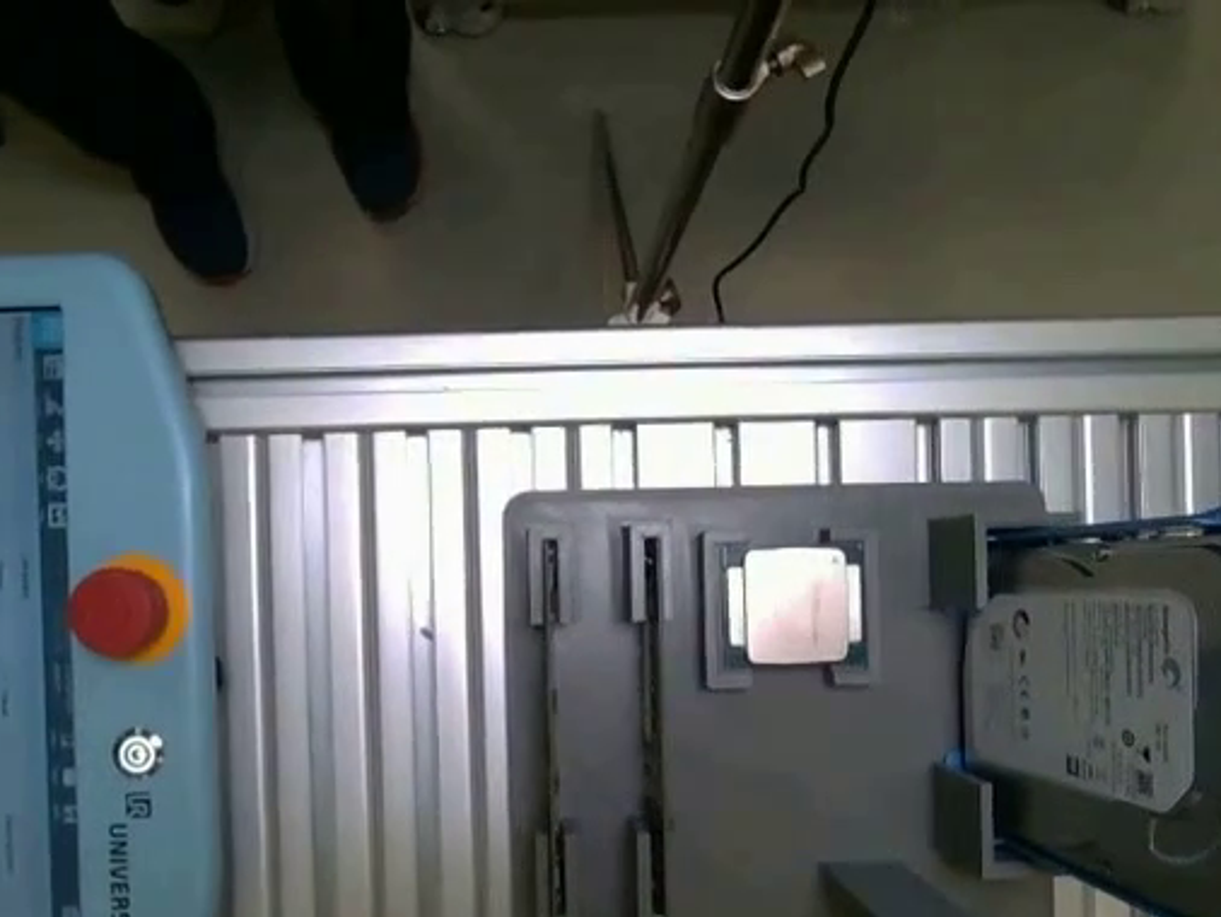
**From this vantage point, how far off is the red stop button? Use mm. A rough figure will do.**
304

**Not the length, the width: how wide is the red stop button? Use mm. A rough figure will do.**
30

